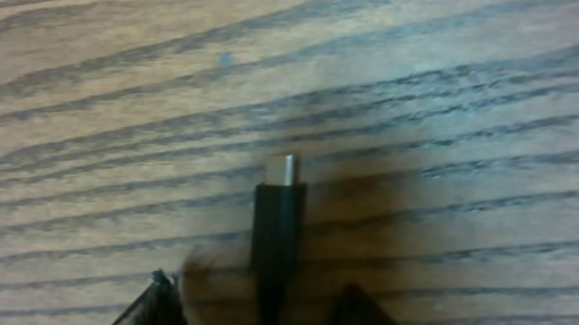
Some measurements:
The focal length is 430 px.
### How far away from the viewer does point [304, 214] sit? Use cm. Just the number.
10.4

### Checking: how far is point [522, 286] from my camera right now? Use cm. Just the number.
9.6

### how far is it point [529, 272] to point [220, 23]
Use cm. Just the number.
9.3

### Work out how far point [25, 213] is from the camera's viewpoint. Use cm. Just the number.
11.6

